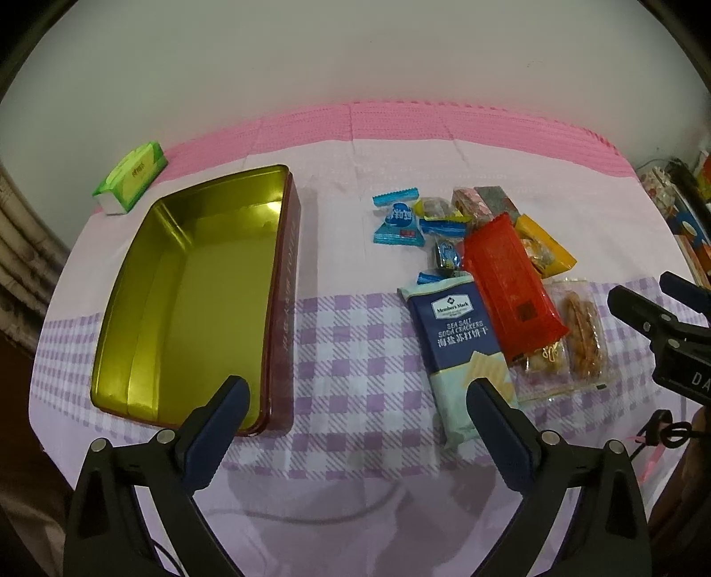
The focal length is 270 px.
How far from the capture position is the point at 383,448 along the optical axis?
0.518ft

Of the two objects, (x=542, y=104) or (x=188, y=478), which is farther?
(x=542, y=104)

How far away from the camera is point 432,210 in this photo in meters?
0.223

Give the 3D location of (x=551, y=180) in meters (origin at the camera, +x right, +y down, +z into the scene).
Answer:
(0.269, -0.164, 0.278)

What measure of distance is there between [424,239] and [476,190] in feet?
0.259

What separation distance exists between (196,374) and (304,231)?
162 mm

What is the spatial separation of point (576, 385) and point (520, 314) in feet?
0.277

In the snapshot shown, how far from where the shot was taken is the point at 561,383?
161mm

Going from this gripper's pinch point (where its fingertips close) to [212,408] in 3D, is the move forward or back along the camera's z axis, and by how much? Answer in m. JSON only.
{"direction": "back", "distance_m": 0.053}

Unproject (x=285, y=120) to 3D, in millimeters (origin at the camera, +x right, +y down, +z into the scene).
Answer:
(-118, -303, 379)

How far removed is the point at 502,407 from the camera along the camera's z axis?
0.258 ft

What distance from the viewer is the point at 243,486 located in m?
0.146

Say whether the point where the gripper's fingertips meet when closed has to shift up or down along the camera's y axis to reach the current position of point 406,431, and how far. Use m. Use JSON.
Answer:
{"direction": "down", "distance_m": 0.052}

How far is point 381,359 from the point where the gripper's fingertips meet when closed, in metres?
0.061

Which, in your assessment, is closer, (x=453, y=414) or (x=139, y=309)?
(x=453, y=414)

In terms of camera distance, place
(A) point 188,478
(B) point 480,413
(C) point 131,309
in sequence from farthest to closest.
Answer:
(C) point 131,309 > (B) point 480,413 > (A) point 188,478

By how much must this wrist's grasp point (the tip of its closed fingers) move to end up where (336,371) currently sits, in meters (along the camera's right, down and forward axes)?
(-0.013, 0.015, 0.056)

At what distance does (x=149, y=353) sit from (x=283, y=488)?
171 mm

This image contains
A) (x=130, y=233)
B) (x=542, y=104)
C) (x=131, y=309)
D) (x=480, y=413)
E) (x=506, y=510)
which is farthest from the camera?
(x=542, y=104)

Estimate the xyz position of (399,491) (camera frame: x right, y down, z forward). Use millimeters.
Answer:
(28, 123, 143)

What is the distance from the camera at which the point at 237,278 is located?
0.230 m

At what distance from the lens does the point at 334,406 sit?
0.174 meters

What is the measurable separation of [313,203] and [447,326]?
0.603ft

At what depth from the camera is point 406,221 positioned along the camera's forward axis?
225 mm

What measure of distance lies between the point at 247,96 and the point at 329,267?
39.8 cm

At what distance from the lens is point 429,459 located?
0.152 metres

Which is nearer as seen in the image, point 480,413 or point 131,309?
point 480,413
